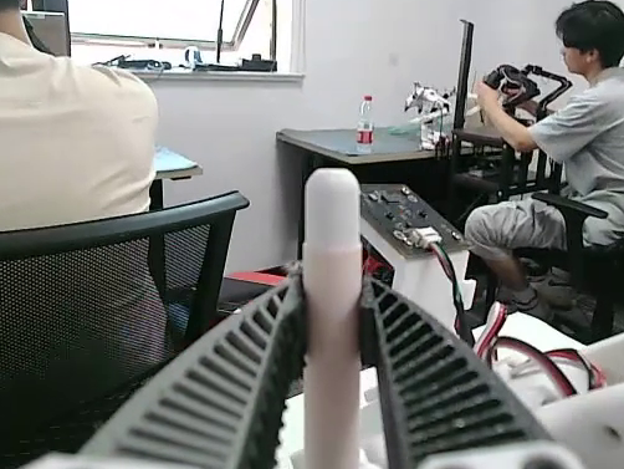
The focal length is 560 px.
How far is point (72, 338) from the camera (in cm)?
66.1
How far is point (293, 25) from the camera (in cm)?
241.2
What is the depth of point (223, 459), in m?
0.078
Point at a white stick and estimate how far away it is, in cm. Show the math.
Location: (332, 218)
Endpoints: (307, 324), (357, 323)
Span in pixels = √((357 - 307)² + (324 - 323)²) = 50 px
True span ≈ 1.1 cm
Distance from the camera = focal length × true span / span in pixels = 560 × 1.1 / 50 = 12.3 cm
